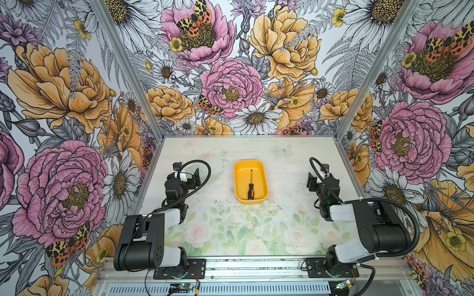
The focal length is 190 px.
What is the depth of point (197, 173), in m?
0.839
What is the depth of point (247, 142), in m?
1.215
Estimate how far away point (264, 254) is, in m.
0.787
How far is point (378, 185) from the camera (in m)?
0.930
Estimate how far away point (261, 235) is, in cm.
84.3
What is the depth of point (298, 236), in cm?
84.1
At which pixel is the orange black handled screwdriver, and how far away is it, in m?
(251, 192), 0.939 m
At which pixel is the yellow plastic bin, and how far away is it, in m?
(242, 170), 1.053 m
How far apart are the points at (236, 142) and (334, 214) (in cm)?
73.2
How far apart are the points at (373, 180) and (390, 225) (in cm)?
57.8
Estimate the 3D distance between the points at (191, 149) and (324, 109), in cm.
84.4
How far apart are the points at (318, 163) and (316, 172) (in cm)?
10.1
